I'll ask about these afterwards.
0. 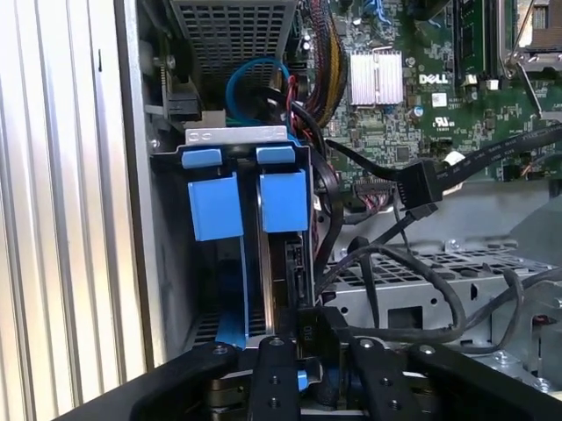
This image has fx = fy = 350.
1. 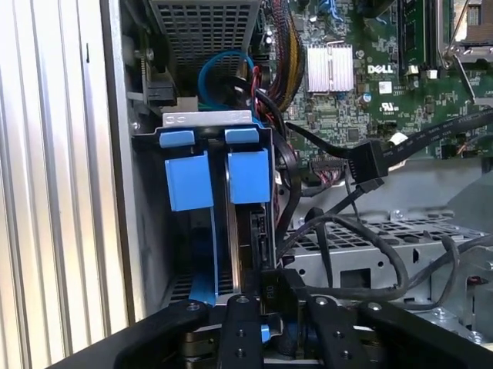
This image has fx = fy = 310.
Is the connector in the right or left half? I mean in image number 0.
Right.
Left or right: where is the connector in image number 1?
Right.
